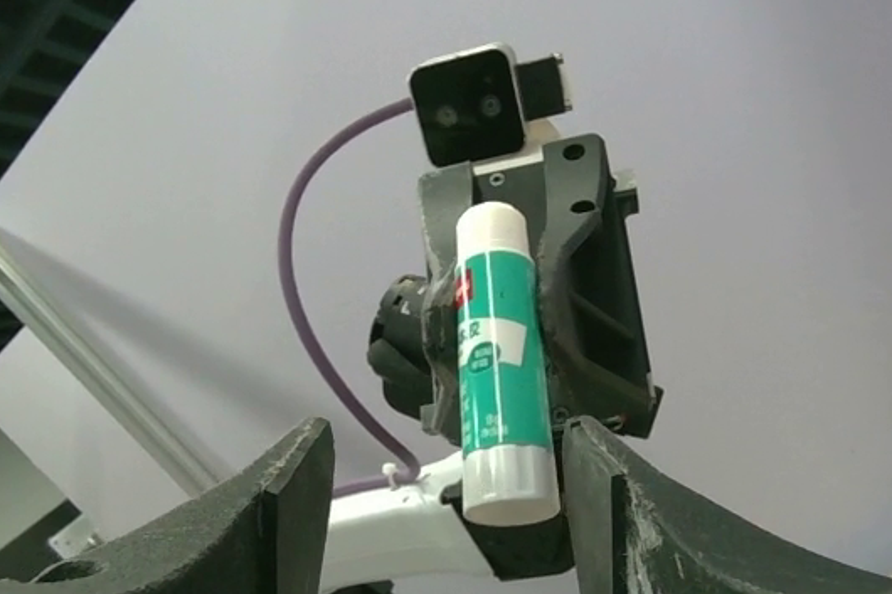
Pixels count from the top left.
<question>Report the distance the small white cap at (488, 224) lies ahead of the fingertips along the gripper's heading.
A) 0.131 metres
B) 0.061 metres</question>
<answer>B) 0.061 metres</answer>
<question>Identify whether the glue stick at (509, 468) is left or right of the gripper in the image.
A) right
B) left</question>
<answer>A) right</answer>
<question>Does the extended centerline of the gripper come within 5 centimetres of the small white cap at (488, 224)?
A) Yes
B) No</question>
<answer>A) Yes</answer>
